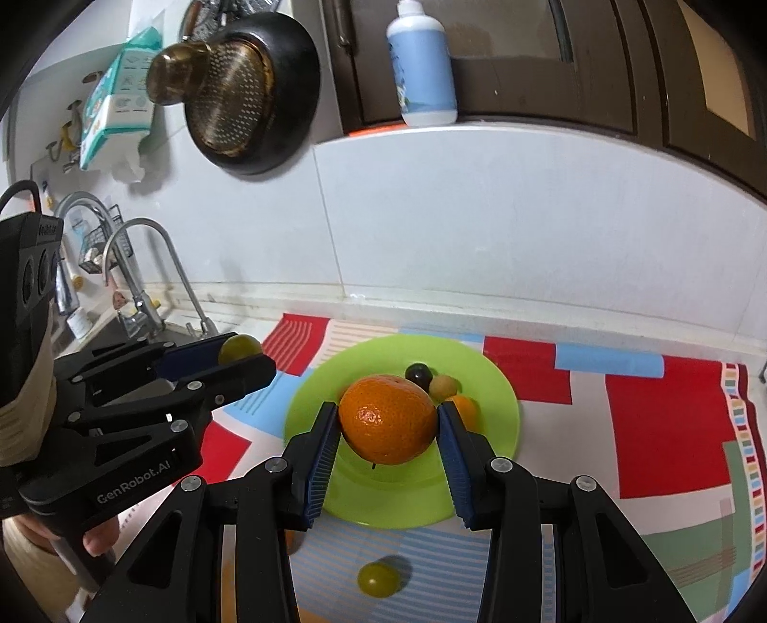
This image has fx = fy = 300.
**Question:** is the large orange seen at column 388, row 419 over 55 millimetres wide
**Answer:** no

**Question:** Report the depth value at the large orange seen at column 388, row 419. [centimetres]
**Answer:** 10.4

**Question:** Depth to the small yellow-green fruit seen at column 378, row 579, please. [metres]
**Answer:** 0.142

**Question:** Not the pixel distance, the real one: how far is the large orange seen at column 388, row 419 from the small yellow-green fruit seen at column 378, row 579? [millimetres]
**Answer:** 136

